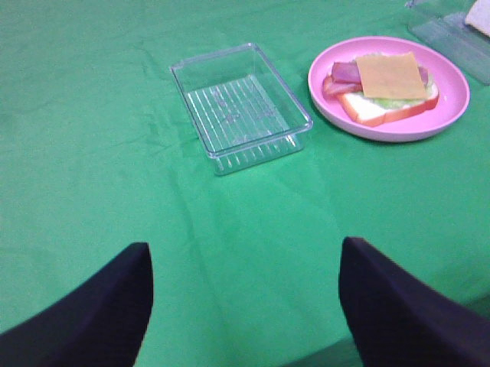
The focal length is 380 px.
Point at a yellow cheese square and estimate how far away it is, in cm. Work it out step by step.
Location: (388, 76)
Edge pixels: (360, 79), (420, 75)
Apparent size = √((420 − 360)² + (79 − 75)²) = 60 px
Physical size ≈ 8.1 cm
Distance = focal length × physical size / apparent size = 380 × 8.1 / 60 = 51.3 cm
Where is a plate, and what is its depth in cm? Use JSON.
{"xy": [424, 125], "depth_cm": 49.9}
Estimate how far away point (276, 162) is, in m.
0.476
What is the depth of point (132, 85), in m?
0.587
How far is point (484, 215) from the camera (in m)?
0.417
